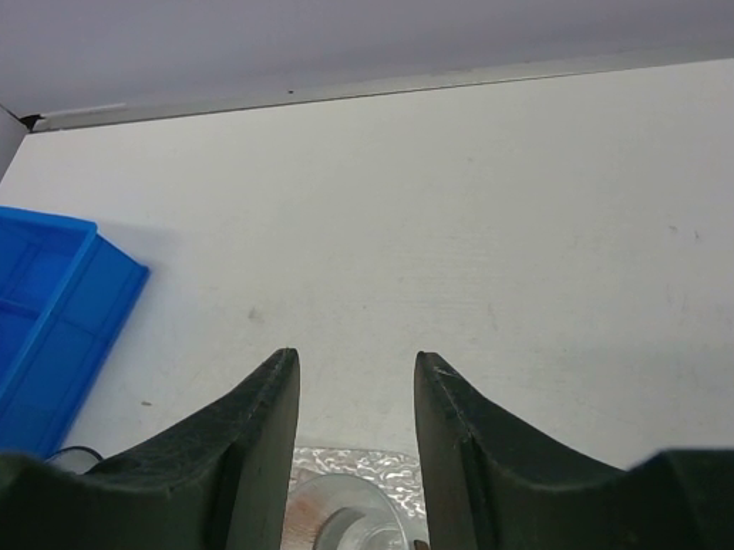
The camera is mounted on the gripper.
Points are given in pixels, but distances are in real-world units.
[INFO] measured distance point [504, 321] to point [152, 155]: 48.0 cm.
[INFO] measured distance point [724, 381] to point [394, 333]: 23.2 cm.
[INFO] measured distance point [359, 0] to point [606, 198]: 30.0 cm.
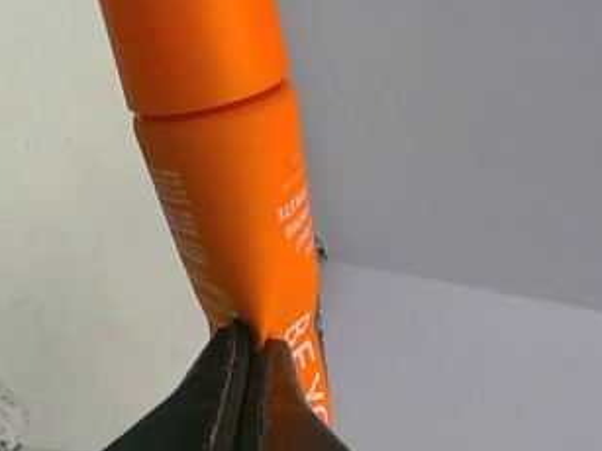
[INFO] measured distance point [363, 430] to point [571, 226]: 32.6 cm.
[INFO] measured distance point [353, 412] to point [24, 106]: 57.9 cm.
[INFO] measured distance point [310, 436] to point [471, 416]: 82.9 cm.
